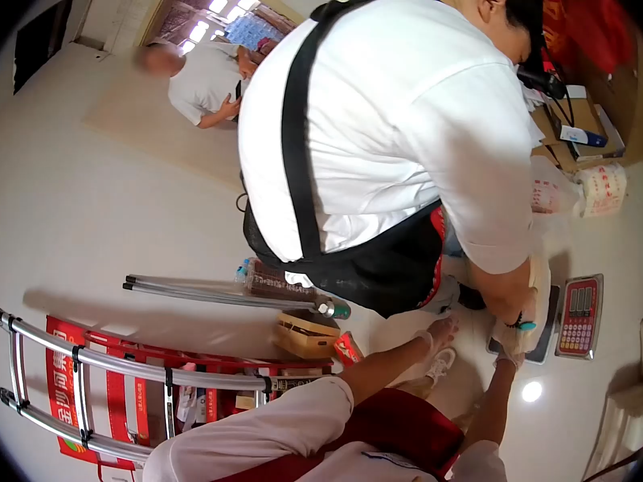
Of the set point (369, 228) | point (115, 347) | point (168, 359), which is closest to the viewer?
point (369, 228)

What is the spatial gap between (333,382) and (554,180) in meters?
0.93

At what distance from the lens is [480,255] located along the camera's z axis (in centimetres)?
23.2

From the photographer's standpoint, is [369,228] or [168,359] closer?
[369,228]

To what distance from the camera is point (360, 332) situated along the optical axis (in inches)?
56.20

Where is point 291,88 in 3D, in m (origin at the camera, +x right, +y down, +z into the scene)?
(-0.028, -0.138, 0.192)

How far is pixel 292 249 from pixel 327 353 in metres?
1.28

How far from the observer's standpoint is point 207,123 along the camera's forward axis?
1.28 m

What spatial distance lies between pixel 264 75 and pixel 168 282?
56.86 inches

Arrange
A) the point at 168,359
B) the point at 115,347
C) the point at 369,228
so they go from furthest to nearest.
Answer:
1. the point at 168,359
2. the point at 115,347
3. the point at 369,228

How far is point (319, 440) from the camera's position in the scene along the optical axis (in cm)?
18.7

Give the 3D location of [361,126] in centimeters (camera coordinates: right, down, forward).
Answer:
(3.3, -9.5, 18.9)

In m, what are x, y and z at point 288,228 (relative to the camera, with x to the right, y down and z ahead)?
(-0.046, -0.017, 0.347)

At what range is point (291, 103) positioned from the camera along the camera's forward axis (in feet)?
0.66

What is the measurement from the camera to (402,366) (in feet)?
1.27

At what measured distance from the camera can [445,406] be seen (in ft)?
2.58

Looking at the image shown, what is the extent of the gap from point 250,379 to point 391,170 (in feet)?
3.19

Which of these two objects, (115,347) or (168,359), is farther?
(168,359)

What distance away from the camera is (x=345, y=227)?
356mm

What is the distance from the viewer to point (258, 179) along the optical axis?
11.87 inches

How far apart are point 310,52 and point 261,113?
3.48 inches

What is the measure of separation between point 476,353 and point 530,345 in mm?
568
